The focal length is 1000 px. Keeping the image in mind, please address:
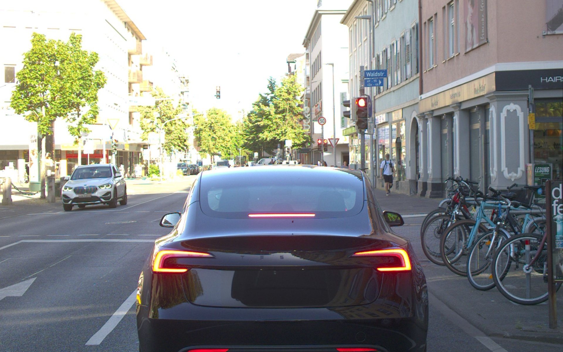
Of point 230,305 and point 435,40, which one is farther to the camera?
point 435,40

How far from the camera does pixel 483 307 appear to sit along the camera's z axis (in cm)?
1014

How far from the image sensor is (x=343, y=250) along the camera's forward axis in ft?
19.1

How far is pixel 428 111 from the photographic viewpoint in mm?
40628

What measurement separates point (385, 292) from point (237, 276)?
0.86 m

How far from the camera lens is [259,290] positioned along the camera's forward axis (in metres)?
5.73

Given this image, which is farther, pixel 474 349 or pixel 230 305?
pixel 474 349

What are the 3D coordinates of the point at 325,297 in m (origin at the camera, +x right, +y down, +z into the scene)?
(0.26, 0.72, 5.77)

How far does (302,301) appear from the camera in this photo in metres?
5.71

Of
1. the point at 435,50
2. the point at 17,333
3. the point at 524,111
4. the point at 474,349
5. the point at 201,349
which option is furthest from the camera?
the point at 435,50

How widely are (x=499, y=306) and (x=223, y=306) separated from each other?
5193mm

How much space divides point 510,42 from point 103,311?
1954cm

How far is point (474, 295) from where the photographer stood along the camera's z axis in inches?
434

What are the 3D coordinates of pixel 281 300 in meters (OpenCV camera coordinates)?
(0.01, 0.73, 5.73)

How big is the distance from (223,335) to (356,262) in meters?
0.87

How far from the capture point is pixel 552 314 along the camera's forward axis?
9.36 meters

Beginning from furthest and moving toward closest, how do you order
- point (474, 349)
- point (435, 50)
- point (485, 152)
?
1. point (435, 50)
2. point (485, 152)
3. point (474, 349)

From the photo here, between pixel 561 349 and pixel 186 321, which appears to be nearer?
pixel 186 321

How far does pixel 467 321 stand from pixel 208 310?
173 inches

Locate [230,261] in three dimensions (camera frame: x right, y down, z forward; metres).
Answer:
(-0.27, 0.50, 5.64)

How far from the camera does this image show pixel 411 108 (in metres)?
44.8

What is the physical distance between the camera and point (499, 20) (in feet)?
92.2

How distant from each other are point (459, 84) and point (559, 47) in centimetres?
674
